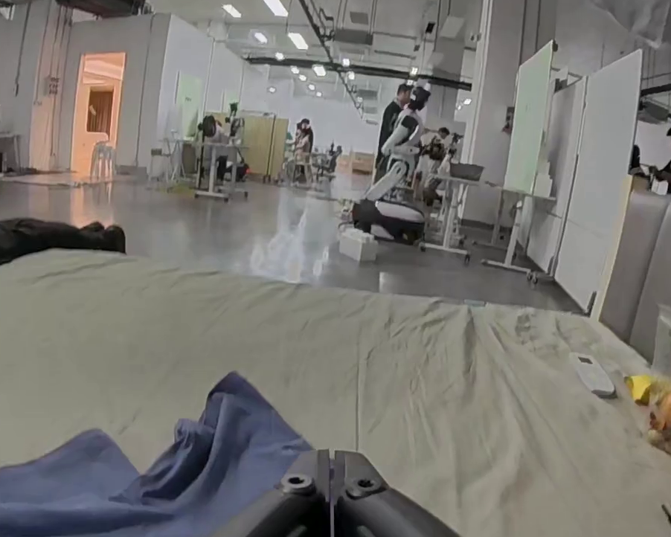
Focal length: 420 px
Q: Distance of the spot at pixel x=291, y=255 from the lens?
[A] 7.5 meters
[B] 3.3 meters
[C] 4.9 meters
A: B
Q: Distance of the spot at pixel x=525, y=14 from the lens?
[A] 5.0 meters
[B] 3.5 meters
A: A
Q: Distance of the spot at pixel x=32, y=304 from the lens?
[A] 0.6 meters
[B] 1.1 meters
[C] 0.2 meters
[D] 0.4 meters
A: A
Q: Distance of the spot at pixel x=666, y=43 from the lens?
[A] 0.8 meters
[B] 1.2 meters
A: A
